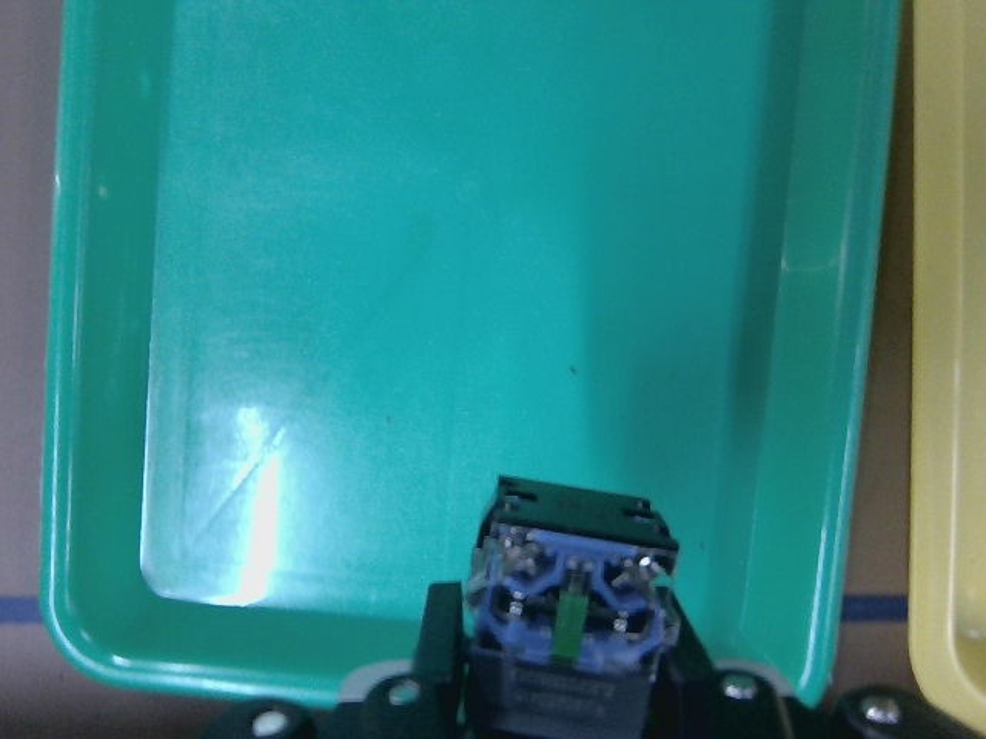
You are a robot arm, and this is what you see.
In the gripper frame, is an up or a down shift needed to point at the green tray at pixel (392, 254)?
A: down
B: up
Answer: B
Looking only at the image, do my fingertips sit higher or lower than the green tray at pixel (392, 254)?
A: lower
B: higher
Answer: A
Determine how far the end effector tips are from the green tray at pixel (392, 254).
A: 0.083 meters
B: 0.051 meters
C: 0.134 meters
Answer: C
